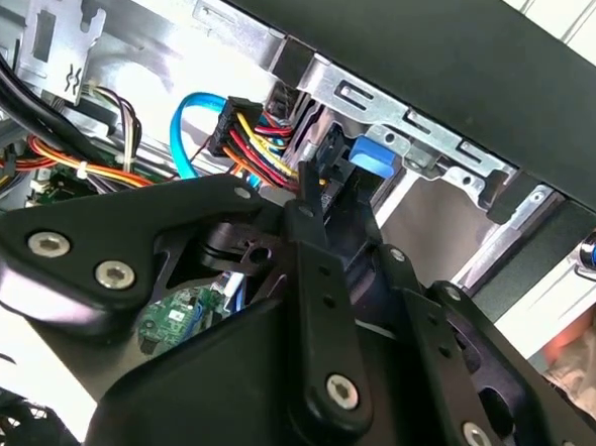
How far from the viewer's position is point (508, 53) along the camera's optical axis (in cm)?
11.4

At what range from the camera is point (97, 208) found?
80 millimetres

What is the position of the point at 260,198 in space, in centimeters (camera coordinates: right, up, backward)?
(-1.0, 0.7, -11.1)

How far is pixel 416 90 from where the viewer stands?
0.12 metres

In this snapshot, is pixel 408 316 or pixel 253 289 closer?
pixel 408 316

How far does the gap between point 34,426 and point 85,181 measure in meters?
0.21

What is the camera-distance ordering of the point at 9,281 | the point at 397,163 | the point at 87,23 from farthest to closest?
the point at 87,23 → the point at 397,163 → the point at 9,281

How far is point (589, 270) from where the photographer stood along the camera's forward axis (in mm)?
360

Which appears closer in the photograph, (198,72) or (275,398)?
(275,398)

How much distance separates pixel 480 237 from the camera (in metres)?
0.16

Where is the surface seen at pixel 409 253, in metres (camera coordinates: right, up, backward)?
(0.068, -0.019, -0.243)

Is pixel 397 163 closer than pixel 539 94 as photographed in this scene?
No

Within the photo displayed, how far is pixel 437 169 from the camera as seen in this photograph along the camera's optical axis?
0.492 ft

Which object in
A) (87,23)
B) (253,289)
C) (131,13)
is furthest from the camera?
(131,13)

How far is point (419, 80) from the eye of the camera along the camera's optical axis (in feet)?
0.39

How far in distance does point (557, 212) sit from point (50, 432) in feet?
1.30

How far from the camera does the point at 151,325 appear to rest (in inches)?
15.20

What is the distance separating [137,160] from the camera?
309 mm

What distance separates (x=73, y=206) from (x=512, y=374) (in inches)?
4.08

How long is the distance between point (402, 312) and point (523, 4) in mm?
263

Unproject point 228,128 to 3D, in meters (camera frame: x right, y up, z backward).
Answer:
(-0.026, 0.035, -0.150)

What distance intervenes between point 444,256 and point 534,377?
99mm

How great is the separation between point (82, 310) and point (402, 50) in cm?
10.3
